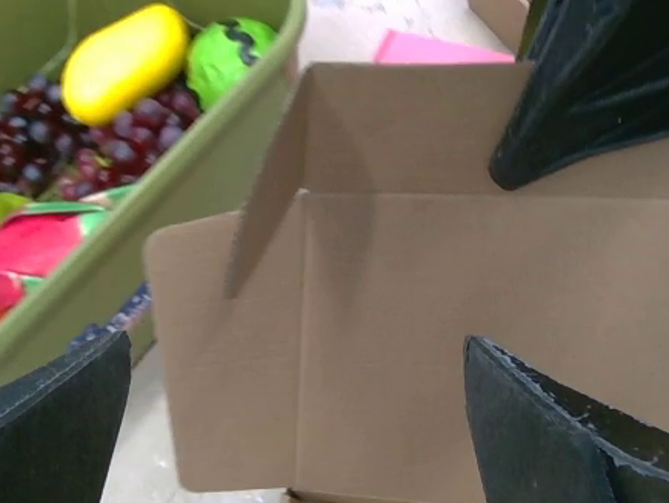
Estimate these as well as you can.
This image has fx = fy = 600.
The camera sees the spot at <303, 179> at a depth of 20.2 centimetres.
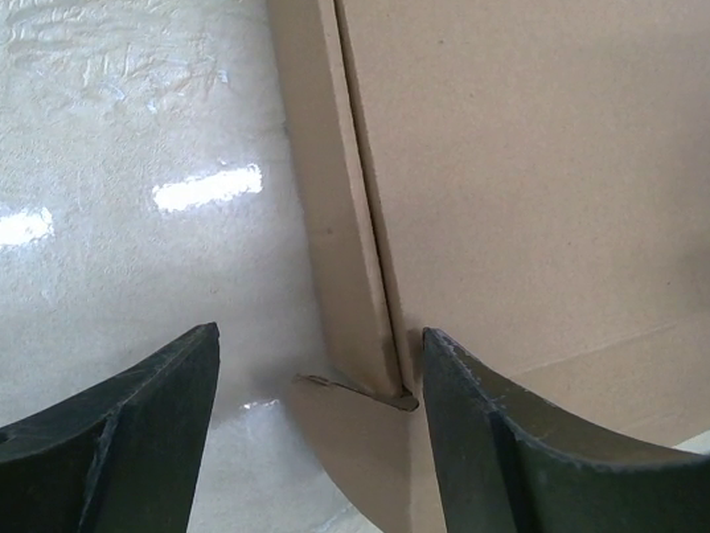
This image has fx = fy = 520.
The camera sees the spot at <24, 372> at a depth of 17.6 centimetres.
